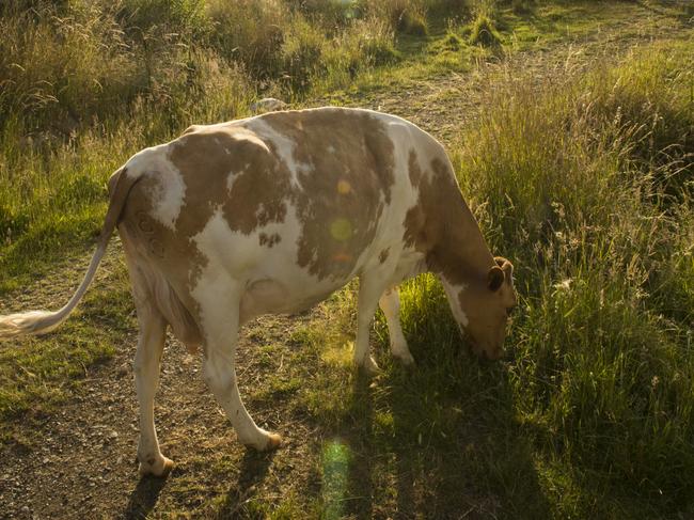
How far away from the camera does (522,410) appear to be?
12.3ft

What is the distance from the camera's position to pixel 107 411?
3.94m

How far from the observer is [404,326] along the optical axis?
4449 mm

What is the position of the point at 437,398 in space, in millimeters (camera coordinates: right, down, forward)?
(577, 888, 3920)

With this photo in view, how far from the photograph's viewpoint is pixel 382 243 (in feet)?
12.4

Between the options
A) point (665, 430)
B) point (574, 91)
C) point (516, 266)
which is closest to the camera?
point (665, 430)

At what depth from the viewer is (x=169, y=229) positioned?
115 inches

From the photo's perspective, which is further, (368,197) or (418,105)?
(418,105)

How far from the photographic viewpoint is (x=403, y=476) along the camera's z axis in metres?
3.45

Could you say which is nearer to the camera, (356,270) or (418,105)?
(356,270)

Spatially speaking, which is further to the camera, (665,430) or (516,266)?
(516,266)

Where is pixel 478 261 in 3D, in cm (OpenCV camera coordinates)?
(87, 1, 405)

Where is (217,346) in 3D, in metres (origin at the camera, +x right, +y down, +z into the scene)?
(-0.66, 0.44, 3.12)

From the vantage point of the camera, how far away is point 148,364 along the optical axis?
11.0ft

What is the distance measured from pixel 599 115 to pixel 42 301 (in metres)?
5.72

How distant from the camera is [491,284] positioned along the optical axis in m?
3.93

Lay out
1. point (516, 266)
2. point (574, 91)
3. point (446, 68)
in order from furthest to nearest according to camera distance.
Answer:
point (446, 68) → point (574, 91) → point (516, 266)

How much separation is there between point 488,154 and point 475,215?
2.54 feet

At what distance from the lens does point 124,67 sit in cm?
856

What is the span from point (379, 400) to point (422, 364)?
1.43 feet

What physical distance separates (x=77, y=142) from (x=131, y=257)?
16.2 feet

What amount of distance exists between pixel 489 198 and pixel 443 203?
4.88ft

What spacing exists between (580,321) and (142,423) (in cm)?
276
